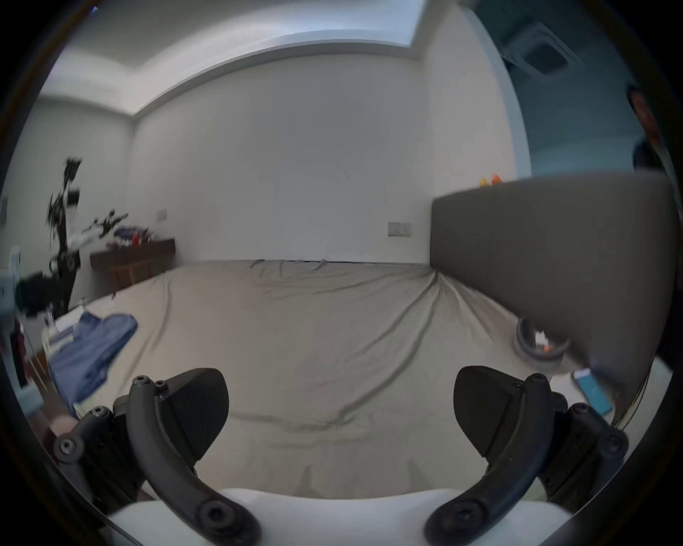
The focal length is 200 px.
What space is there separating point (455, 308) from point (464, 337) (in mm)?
208

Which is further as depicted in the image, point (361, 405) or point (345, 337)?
point (345, 337)

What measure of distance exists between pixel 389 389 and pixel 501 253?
0.683m

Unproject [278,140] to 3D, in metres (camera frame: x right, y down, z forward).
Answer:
(-0.478, -1.001, 1.260)

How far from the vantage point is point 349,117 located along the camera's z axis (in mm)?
1206

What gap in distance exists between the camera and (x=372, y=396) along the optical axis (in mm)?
320

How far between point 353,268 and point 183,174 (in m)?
1.727

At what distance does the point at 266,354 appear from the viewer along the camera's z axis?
1.410ft

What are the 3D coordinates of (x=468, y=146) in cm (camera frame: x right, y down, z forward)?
(70.4, -70.1, 83.2)

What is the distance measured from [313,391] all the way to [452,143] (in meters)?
1.445

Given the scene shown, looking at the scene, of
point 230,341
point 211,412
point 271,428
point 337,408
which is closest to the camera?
point 211,412

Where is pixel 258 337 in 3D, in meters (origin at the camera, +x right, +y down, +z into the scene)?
(-0.225, 0.173, 0.498)

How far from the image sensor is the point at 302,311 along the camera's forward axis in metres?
0.666

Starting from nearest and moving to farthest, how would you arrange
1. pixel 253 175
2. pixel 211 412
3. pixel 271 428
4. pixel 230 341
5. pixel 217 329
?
pixel 211 412, pixel 271 428, pixel 230 341, pixel 217 329, pixel 253 175

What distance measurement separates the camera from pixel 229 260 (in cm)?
149.0

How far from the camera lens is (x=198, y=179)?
132.3cm

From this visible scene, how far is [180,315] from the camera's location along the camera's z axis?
1.850ft

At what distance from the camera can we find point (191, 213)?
4.586ft

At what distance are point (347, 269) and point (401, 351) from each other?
826 millimetres

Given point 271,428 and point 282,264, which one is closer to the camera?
point 271,428

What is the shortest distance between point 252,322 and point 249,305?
0.140 m

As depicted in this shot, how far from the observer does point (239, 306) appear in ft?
2.226

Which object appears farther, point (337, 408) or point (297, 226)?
point (297, 226)
